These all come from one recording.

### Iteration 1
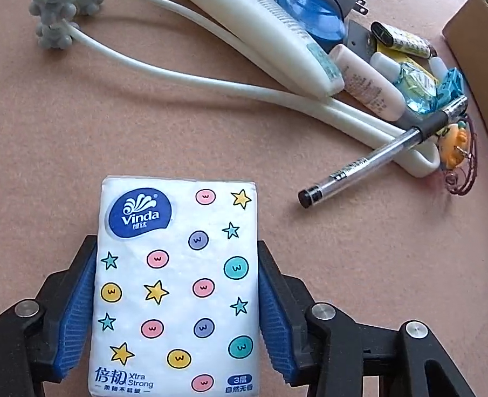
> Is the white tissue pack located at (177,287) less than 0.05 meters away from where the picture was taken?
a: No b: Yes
a
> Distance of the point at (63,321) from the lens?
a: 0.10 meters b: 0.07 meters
b
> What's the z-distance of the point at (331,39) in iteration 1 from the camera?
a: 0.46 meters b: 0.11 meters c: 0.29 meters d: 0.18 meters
d

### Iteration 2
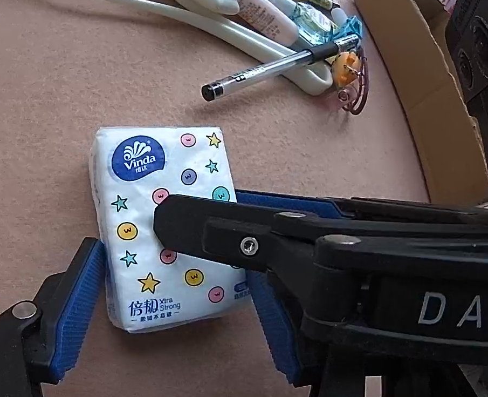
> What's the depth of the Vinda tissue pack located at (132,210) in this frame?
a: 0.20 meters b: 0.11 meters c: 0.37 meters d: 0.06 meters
b
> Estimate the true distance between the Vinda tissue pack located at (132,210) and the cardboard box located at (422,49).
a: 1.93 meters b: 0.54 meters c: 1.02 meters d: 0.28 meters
d
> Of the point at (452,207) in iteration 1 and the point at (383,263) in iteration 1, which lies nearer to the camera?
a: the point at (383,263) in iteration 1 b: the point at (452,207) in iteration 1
a

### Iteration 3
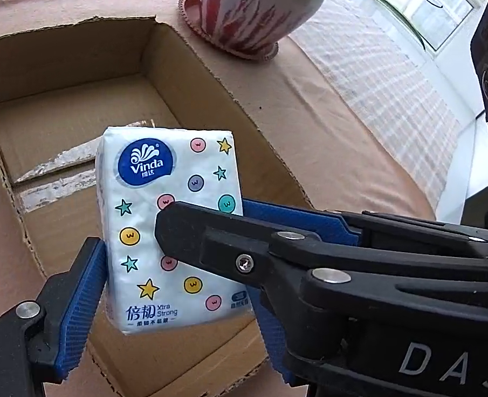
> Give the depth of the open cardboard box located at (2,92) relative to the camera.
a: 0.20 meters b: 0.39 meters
a
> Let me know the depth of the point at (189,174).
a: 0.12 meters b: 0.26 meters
a
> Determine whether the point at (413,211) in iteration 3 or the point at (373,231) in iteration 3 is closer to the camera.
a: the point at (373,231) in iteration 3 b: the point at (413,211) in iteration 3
a

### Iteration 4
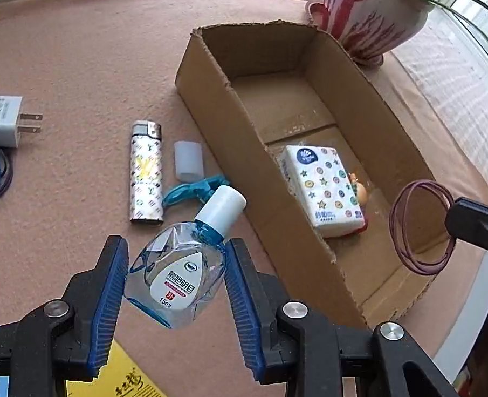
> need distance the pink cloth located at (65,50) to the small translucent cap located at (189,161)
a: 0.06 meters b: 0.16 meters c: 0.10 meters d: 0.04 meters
b
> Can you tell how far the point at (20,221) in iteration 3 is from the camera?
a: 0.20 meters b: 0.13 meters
b
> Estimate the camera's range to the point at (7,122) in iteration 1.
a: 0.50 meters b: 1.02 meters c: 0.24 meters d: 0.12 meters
d
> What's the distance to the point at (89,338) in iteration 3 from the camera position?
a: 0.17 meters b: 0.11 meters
a
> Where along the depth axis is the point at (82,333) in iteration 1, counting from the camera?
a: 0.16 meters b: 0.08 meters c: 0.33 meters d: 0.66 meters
b
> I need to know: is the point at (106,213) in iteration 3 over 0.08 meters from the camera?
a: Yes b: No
a
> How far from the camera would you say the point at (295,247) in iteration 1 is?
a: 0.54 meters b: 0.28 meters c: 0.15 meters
c
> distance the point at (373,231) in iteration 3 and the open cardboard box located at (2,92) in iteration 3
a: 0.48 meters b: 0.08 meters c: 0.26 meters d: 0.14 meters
c
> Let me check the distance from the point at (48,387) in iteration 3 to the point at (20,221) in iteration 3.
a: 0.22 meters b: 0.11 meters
b
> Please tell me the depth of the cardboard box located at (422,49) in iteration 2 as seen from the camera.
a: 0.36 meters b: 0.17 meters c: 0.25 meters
c
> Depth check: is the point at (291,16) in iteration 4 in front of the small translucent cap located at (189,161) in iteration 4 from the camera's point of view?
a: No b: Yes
a
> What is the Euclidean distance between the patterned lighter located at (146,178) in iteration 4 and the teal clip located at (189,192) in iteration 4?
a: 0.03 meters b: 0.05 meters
a
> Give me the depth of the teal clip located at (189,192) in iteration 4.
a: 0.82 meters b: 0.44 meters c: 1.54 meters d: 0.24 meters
d
